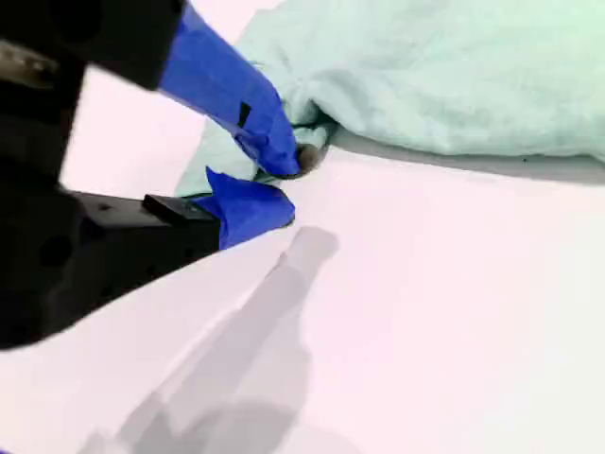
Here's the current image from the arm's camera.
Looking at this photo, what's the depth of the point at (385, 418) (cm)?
11.2 centimetres.
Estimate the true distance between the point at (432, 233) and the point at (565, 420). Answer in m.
0.066 metres.
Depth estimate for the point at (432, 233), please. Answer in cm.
14.1 centimetres.
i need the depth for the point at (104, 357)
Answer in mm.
165 millimetres.
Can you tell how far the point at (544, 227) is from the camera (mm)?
127 millimetres.
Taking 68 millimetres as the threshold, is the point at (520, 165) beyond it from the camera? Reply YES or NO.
YES.
